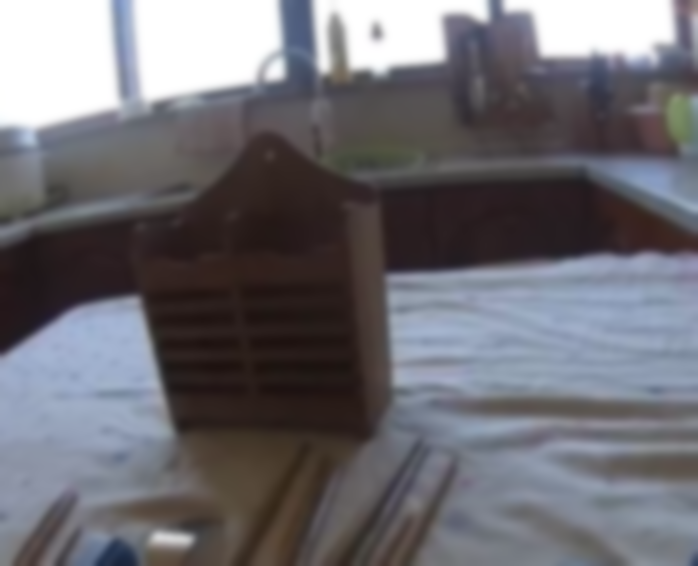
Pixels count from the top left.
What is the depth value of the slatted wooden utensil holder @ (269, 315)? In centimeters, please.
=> 38.2 centimetres
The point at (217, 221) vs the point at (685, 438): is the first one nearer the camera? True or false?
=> false
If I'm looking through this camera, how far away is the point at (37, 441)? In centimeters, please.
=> 42.3 centimetres
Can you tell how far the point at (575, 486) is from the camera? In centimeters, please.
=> 30.0 centimetres
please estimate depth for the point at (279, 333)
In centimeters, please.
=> 38.1 centimetres
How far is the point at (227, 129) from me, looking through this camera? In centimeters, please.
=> 202.9 centimetres
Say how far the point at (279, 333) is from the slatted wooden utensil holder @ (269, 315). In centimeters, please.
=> 1.2 centimetres
